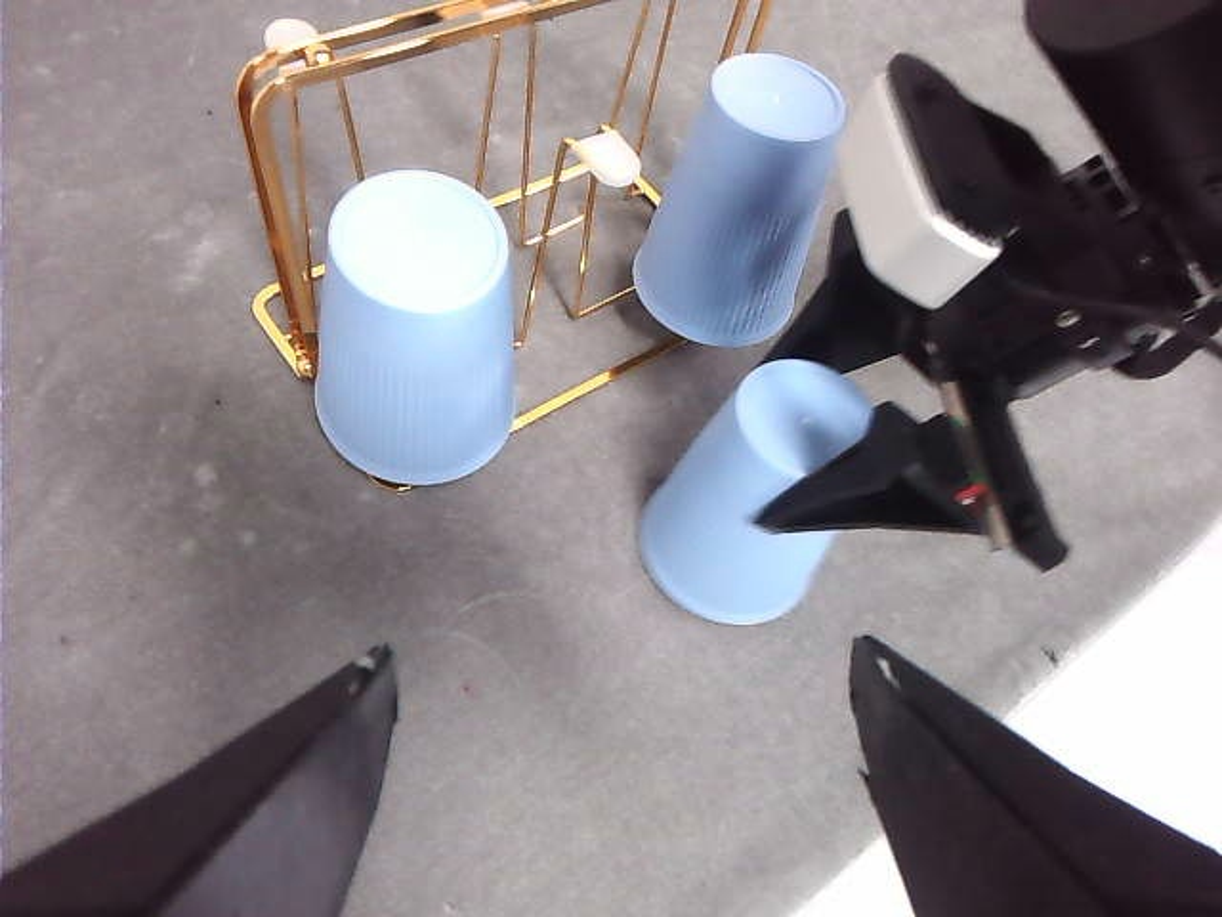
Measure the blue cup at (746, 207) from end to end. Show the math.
Real size ≈ 12.6 cm
Edge pixels: (691, 339), (807, 65)
Size in the image = √((807 - 691)² + (339 - 65)²) = 298 px
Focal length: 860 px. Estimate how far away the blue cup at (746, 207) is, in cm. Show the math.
Depth = focal length · real size / size in the image = 860 · 12.6 / 298 = 36.4 cm
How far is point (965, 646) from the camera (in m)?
0.42
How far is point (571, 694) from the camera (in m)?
0.37
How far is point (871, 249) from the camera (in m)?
0.24
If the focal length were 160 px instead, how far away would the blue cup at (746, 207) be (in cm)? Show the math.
Depth = focal length · real size / size in the image = 160 · 12.6 / 298 = 6.8 cm
